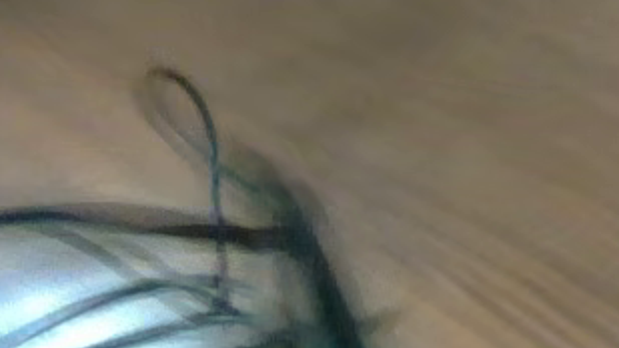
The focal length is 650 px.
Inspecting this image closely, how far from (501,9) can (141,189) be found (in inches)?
11.49

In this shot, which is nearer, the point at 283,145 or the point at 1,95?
the point at 283,145

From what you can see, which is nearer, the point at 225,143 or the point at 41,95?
the point at 225,143

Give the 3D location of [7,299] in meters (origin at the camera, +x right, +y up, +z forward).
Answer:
(-0.229, -0.096, 0.530)

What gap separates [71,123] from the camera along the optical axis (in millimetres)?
561

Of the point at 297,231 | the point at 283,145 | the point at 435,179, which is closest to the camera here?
the point at 435,179

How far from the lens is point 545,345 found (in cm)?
34.3

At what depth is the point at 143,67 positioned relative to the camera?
0.55m

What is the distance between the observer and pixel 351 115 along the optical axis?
1.459 ft

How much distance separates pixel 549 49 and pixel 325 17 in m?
0.17

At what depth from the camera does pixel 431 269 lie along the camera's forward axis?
38.6cm

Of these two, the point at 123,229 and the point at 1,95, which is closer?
the point at 123,229

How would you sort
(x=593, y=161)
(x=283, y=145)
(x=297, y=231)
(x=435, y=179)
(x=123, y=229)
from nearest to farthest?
1. (x=593, y=161)
2. (x=435, y=179)
3. (x=297, y=231)
4. (x=283, y=145)
5. (x=123, y=229)

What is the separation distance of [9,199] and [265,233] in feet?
0.81

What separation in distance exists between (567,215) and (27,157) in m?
0.44

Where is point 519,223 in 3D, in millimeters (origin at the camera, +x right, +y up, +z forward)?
(124, -29, 370)

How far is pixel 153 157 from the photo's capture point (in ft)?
1.67

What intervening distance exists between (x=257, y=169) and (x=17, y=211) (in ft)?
0.72

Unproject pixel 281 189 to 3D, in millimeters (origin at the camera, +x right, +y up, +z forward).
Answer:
(-17, -10, 449)

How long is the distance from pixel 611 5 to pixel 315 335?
10.83 inches

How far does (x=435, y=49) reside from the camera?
0.43 m

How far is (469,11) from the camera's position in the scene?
42.9 cm

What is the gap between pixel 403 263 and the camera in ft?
1.30
